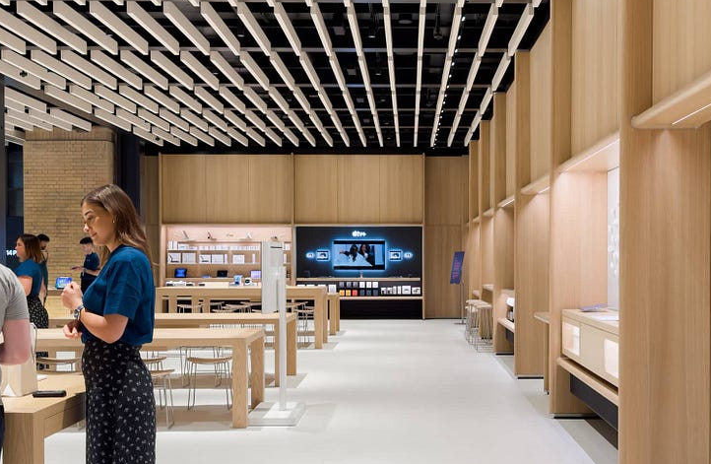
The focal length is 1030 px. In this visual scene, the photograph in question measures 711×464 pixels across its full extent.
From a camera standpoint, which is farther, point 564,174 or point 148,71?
point 148,71

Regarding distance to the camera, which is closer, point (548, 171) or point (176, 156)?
point (548, 171)

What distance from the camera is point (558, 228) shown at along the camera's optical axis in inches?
386

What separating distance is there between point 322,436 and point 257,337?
1.91m

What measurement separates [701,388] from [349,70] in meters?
10.4

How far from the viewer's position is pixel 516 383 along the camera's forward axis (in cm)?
1174

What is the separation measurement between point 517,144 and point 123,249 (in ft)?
29.2

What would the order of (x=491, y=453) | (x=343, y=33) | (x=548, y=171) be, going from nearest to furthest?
1. (x=491, y=453)
2. (x=548, y=171)
3. (x=343, y=33)

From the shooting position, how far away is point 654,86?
6.07 metres

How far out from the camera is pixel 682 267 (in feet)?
19.2

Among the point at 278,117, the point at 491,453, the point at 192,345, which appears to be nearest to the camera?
the point at 491,453

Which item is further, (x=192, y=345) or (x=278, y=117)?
(x=278, y=117)

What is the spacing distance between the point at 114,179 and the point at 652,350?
15591mm

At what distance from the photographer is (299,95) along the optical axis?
1606cm

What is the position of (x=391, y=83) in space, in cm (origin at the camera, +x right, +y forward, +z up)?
(53, 1507, 214)

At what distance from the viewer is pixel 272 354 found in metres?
14.9

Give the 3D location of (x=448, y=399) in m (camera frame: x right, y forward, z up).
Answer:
(0.94, 10.27, -1.70)

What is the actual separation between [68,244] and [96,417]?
52.7 ft

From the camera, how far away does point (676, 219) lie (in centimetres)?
589

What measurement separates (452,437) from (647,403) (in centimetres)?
243

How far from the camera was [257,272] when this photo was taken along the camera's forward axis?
21562 millimetres

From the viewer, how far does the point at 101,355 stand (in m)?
4.05

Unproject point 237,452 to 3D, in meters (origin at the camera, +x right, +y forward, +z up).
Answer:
(-0.87, 7.52, -1.63)
